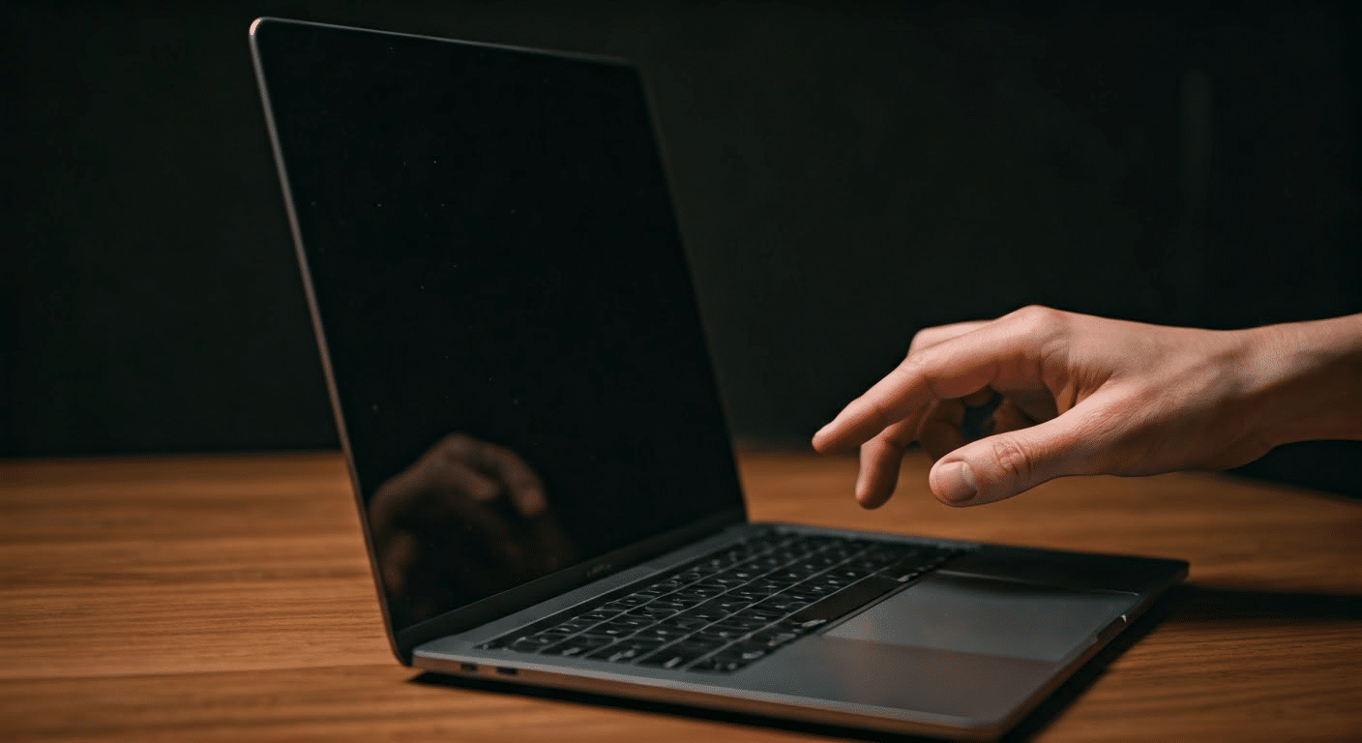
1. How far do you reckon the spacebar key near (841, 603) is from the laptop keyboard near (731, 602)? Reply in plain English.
Approximately 39 mm.
